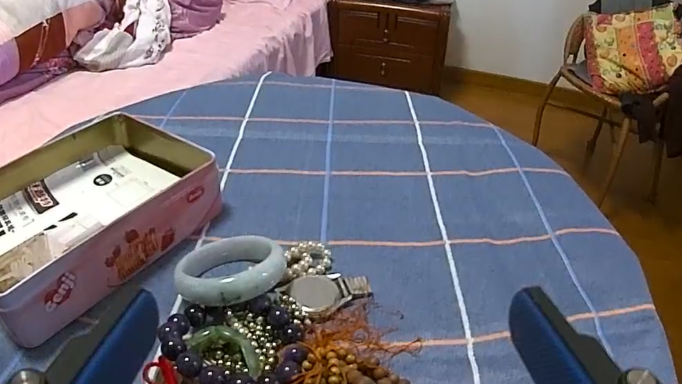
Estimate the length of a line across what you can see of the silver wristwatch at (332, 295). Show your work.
Actual size ≈ 5.0 cm
Endpoints: (293, 299), (371, 292)
Size in pixels = √((371 - 293)² + (299 - 292)²) = 78 px
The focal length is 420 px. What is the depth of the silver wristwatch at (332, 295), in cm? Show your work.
Distance from the camera = focal length × actual size / size in pixels = 420 × 5.0 / 78 = 26.9 cm
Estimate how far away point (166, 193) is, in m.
0.275
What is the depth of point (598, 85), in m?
1.182
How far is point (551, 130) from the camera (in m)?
1.750
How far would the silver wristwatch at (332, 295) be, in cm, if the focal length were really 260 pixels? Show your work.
Distance from the camera = focal length × actual size / size in pixels = 260 × 5.0 / 78 = 16.7 cm
